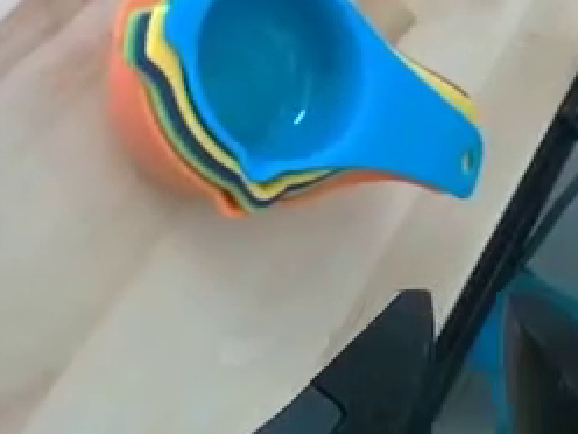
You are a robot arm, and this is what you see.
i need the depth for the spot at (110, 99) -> 28.2 cm
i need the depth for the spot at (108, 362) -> 28.4 cm
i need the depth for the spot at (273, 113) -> 26.4 cm
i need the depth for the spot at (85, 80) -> 27.8 cm
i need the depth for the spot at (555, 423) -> 7.8 cm
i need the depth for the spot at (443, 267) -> 36.2 cm
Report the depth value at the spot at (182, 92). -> 22.8 cm
